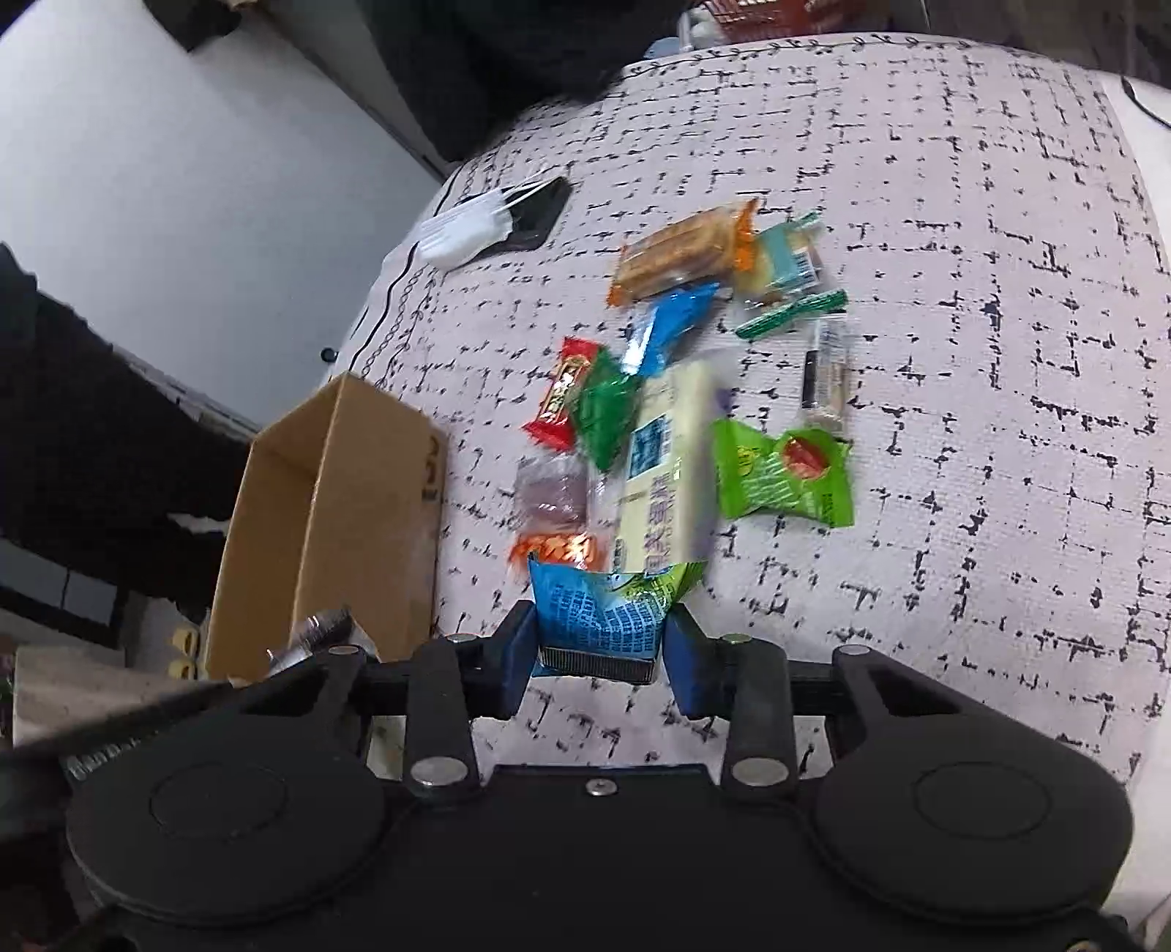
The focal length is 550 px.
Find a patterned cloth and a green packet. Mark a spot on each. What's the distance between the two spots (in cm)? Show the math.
Patterned cloth: pixel (989, 239), depth ≈ 20.8 cm
Green packet: pixel (798, 471), depth ≈ 20.7 cm
Difference in the image plane ≈ 17.2 cm
Depth difference = 20.8 − 20.7 = 0.1 cm
Straight-line distance = √(difference in the image plane² + depth difference²) = √(17.2² + 0.1²) = 17.2 cm
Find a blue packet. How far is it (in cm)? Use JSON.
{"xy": [668, 315], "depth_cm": 28.1}
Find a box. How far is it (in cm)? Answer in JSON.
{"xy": [335, 520], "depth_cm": 27.7}
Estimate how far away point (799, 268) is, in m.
0.244
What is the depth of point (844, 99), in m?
0.295
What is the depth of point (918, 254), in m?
0.230
